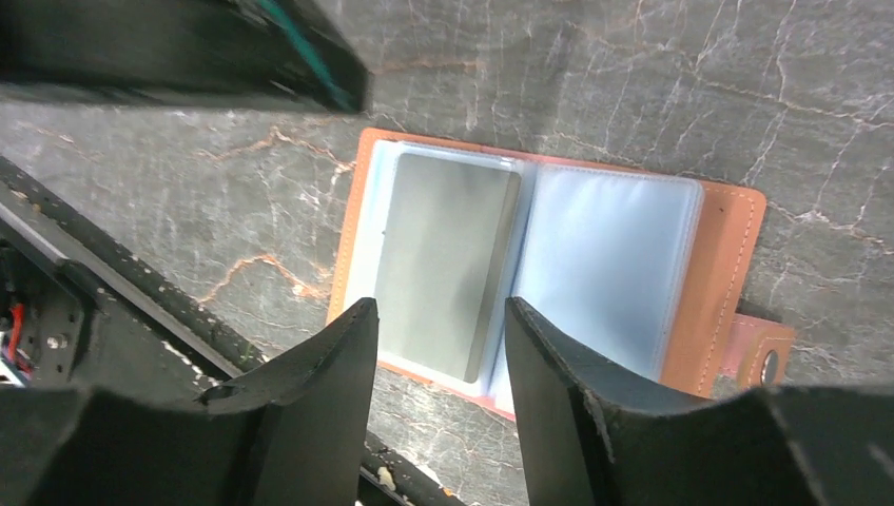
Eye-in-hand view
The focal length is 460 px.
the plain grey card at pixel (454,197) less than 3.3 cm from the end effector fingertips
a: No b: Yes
a
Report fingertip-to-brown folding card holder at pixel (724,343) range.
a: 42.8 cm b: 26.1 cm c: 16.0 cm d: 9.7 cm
d
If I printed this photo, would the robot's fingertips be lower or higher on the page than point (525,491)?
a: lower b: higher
b
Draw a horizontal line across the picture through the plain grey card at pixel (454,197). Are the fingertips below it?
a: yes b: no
a
